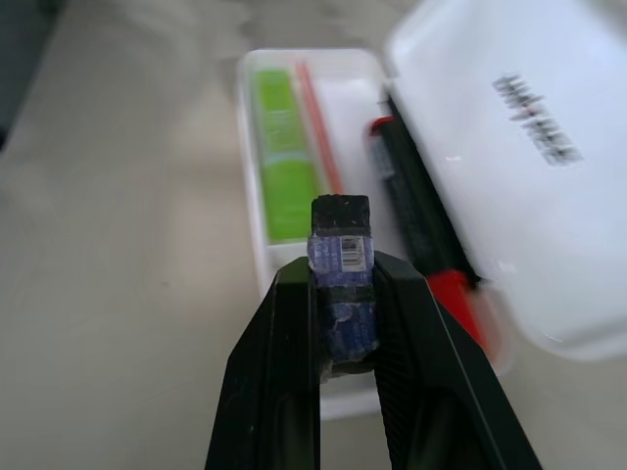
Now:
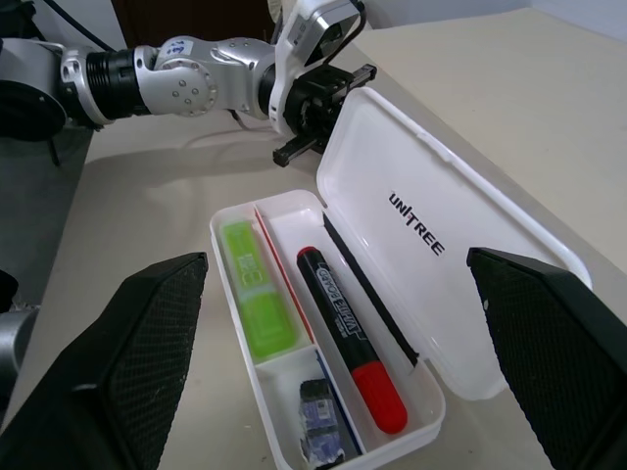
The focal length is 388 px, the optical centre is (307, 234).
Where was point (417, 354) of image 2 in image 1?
[479, 280]
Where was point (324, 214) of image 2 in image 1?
[387, 89]
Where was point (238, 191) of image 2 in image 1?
[280, 39]
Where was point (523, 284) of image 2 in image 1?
on the gripper
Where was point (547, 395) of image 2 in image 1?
on the gripper
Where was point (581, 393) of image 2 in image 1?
on the gripper
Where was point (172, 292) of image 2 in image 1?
on the gripper
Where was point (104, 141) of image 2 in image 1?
out of view
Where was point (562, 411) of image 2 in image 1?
on the gripper
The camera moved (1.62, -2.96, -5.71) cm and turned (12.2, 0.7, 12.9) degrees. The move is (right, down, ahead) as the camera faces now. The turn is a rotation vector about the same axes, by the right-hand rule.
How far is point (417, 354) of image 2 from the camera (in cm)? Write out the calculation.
In image 1: (479, 280)
Lens distortion: small
With the camera's turn undone = (479, 280) rotated by (-12.2, -0.7, -12.9) degrees = (495, 325)
Parallax in x = 495 - 417 = 78 px
Pixels from centre = 495 - 307 = 188 px
Depth = (focal length · move right - pixels from centre · move ahead) / parallax = (388 · 1.62 - 188 · (-5.71)) / 78 = (628.56 - (-1073.48)) / 78 = 1702.04 / 78 = 21.8 cm
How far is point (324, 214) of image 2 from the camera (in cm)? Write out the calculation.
In image 1: (387, 89)
Lens distortion: small
With the camera's turn undone = (387, 89) rotated by (-12.2, -0.7, -12.9) degrees = (354, 164)
Parallax in y = 164 - 214 = -50 px
Pixels from centre = 164 - 234 = -70 px
Depth = (focal length · move down - pixels from centre · move ahead) / parallax = (388 · (-2.96) - (-70) · (-5.71)) / (-50) = (-1148.48 - 399.7) / (-50) = -1548.18 / (-50) = 31.0 cm
